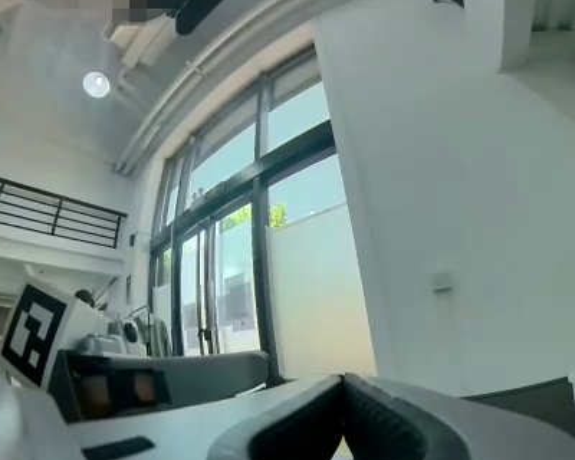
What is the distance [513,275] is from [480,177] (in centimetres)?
47.1

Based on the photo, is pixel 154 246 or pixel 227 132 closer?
pixel 227 132

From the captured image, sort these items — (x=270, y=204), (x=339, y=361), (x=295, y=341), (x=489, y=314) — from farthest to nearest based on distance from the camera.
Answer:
(x=270, y=204), (x=295, y=341), (x=339, y=361), (x=489, y=314)

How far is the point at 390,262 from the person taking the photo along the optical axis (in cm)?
91.1

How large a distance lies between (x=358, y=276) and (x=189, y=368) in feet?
4.249

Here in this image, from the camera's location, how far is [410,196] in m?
0.934

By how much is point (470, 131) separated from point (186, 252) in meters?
2.988

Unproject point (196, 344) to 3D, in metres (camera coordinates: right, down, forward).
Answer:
(-1.045, 1.182, 2.156)

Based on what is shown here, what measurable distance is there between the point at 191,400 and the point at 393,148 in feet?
4.140

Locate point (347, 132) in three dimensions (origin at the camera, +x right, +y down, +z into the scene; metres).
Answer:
(0.344, -0.614, 1.287)

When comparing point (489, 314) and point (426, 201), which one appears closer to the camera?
point (489, 314)

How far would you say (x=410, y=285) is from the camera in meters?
0.823

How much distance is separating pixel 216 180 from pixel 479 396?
2.921 metres

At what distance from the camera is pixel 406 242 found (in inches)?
35.03

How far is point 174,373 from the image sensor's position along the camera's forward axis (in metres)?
0.105

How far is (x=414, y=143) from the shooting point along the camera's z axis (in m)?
0.991

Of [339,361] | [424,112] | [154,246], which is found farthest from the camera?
[154,246]

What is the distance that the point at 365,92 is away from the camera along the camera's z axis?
129.6 cm

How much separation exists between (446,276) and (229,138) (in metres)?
2.885

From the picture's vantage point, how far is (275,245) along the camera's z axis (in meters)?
1.805

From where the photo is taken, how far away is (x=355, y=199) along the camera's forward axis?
44.01 inches

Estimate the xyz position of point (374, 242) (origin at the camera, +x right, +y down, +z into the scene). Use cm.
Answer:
(41.6, 5.2, 98.7)

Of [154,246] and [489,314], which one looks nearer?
[489,314]
